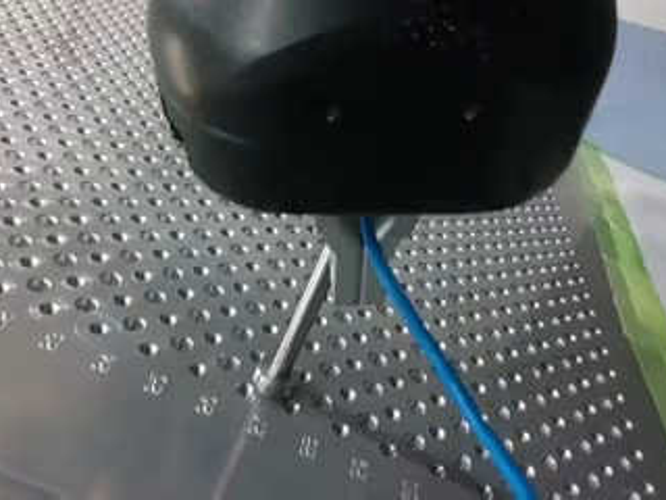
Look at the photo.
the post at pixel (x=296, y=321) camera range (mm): 230
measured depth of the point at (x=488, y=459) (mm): 257
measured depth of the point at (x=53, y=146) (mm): 330
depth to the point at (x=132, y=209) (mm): 310
